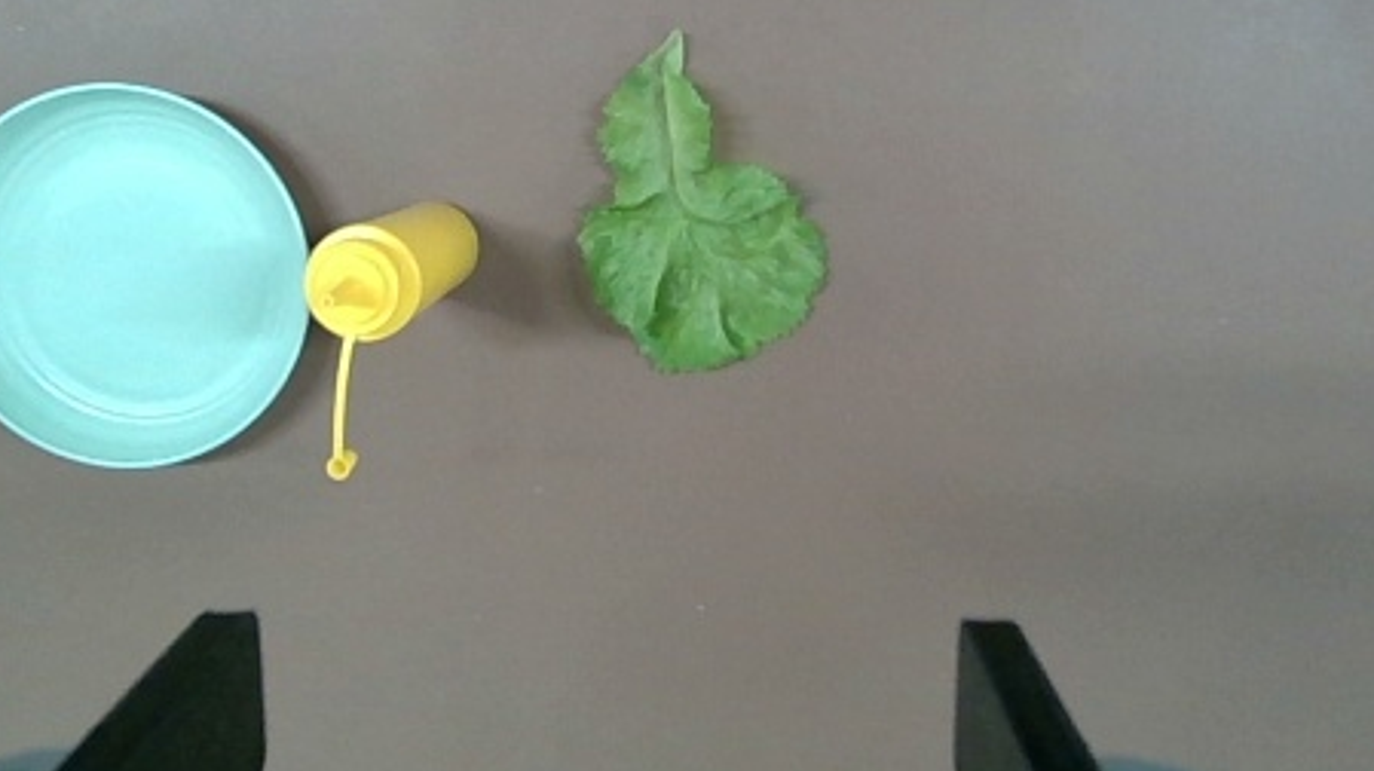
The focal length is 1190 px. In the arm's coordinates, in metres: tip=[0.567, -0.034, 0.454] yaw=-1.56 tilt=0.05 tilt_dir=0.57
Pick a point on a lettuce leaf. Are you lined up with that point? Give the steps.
Lettuce leaf: pixel (702, 255)
Spot straight below the gripper: (691, 266)
Offset right in the image ≈ 0.005 m
Offset up in the image ≈ 0.006 m
Image right, in the arm's axes = (cos(yaw), sin(yaw)) = (cos(-1.56), sin(-1.56)) = (0.011, -1.000)
Image up, in the arm's axes = (-sin(yaw), cos(yaw)) = (1.000, 0.011)
Move = offset right * image right + offset up * image up = 0.005 * (0.011, -1.000) + 0.006 * (1.000, 0.011) = (0.006, -0.005) m
Target = tip + move = (0.567, -0.034) + (0.006, -0.005) = (0.573, -0.039) m
Length of the move = sqrt(0.006^2 + (-0.005)^2) = 0.008 m
Lined up (within 0.02 m)? 0.008 < 0.02, so yes
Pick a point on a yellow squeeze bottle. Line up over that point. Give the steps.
Yellow squeeze bottle: pixel (374, 273)
Spot straight below the gripper: (691, 266)
Offset right in the image ≈ -0.122 m
Offset up in the image ≈ 0.015 m
Image right, in the arm's axes = (cos(yaw), sin(yaw)) = (cos(-1.56), sin(-1.56)) = (0.011, -1.000)
Image up, in the arm's axes = (-sin(yaw), cos(yaw)) = (1.000, 0.011)
Move = offset right * image right + offset up * image up = -0.122 * (0.011, -1.000) + 0.015 * (1.000, 0.011) = (0.014, 0.122) m
Target = tip + move = (0.567, -0.034) + (0.014, 0.122) = (0.581, 0.088) m
Length of the move = sqrt(0.014^2 + 0.122^2) = 0.123 m
Lined up to begin with (within 0.02 m)? 0.123 >= 0.02, so no
